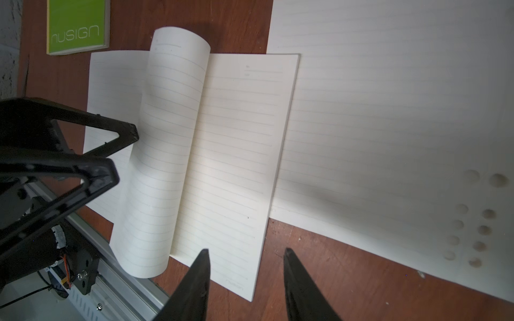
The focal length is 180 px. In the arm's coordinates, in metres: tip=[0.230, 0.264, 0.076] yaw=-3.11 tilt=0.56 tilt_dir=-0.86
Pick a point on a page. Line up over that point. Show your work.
Page: pixel (142, 236)
Spot straight below the gripper: (280, 219)
Error right in the image: about -0.119 m
Error up in the image: about -0.018 m
Image right, in the arm's axes = (cos(yaw), sin(yaw)) = (cos(-3.11), sin(-3.11)) = (-1.000, -0.032)
Image up, in the arm's axes = (-sin(yaw), cos(yaw)) = (0.032, -1.000)
Move = error right * image right + error up * image up = -0.119 * (-1.000, -0.032) + (-0.018) * (0.032, -1.000) = (0.118, 0.022) m
New position = tip + move = (0.230, 0.264) + (0.118, 0.022) = (0.348, 0.286) m
Length of the move = sqrt(0.118^2 + 0.022^2) = 0.120 m
Lined up before the move (within 0.02 m)? 0.120 >= 0.02, so no
